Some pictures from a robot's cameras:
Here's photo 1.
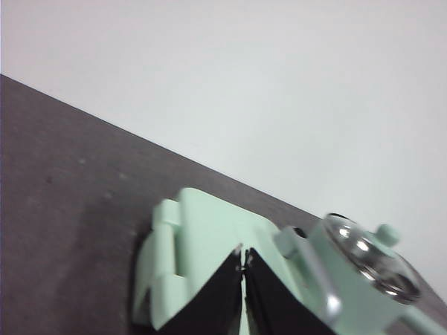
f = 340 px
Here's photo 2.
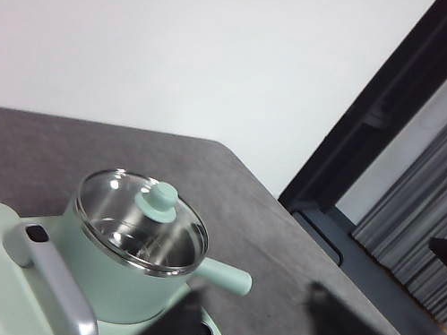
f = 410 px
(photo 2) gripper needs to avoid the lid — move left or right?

Right

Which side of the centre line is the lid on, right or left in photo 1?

Right

